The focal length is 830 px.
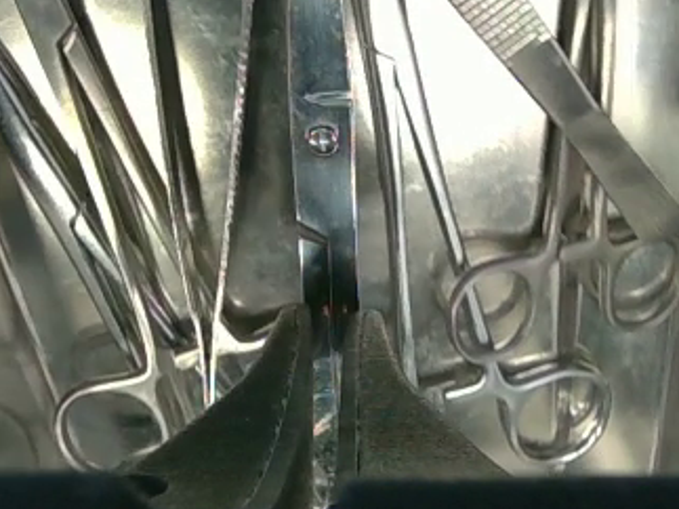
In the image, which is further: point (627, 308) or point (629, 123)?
point (627, 308)

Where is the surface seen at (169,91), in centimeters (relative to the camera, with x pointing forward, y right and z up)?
(15.1, -3.1, 3.0)

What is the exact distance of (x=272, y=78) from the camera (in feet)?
0.493

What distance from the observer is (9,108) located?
0.149 m

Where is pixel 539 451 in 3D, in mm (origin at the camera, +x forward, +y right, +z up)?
(204, 49, -48)

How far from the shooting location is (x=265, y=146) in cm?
15.7

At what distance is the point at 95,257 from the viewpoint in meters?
0.165

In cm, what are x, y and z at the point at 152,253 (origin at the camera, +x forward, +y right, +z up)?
(16.7, -3.7, 0.0)

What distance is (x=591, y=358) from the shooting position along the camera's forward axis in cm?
19.3

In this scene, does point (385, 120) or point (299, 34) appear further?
point (385, 120)

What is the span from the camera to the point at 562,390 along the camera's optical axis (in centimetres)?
19.6

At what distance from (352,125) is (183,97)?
35 millimetres

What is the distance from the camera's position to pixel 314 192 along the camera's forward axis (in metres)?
0.143

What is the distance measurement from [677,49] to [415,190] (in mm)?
58

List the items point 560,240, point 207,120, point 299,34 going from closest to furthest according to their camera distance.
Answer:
point 299,34 → point 207,120 → point 560,240

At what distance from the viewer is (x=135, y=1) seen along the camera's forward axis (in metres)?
0.143

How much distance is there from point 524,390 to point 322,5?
0.105 metres

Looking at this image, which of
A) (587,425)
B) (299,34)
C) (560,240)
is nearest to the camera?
(299,34)

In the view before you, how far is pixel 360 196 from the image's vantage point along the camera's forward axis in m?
0.162

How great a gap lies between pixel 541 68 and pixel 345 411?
75 millimetres

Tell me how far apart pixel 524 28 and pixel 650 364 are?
9.7cm

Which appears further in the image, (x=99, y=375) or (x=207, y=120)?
(x=99, y=375)

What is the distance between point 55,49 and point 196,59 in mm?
24
